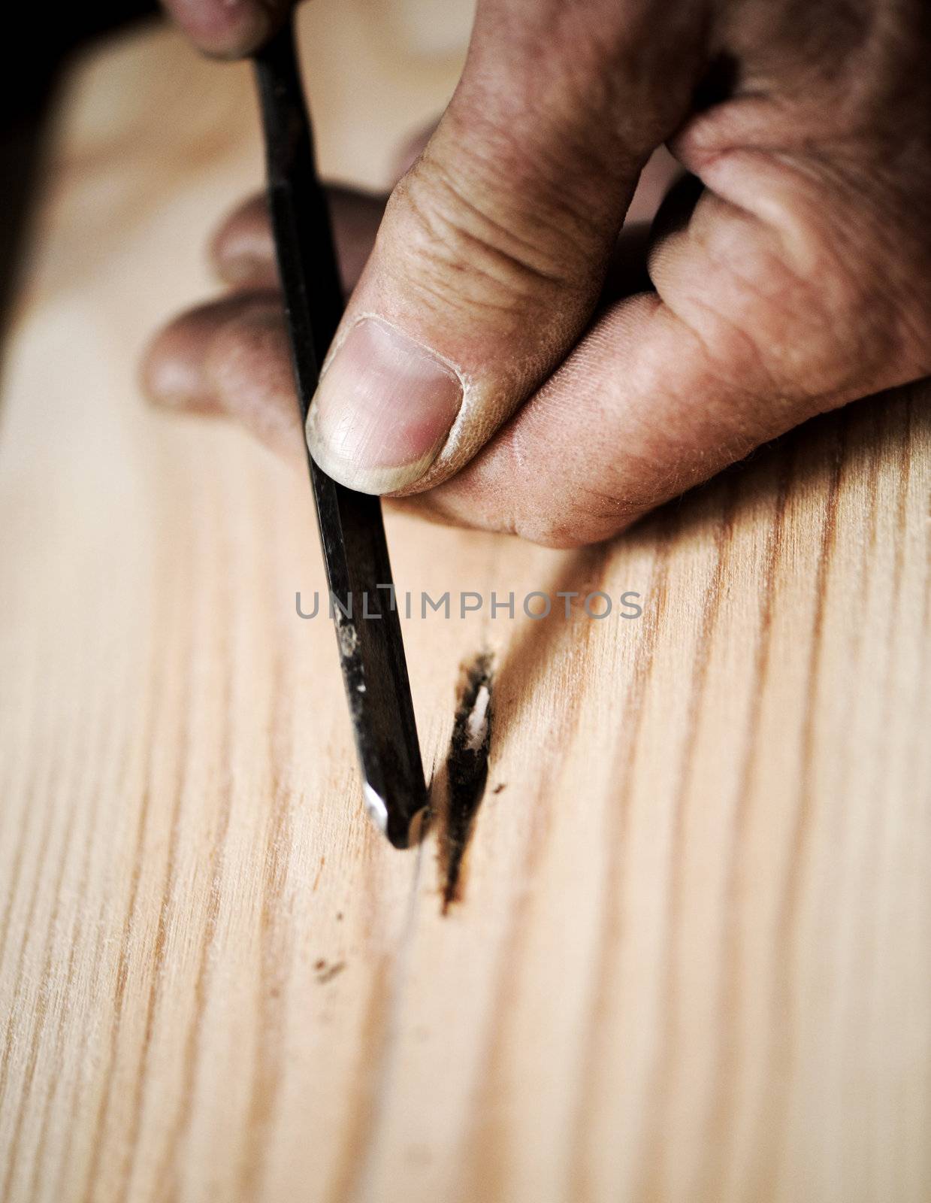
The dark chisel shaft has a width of 1 centimeter.
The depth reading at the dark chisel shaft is 15 centimeters.
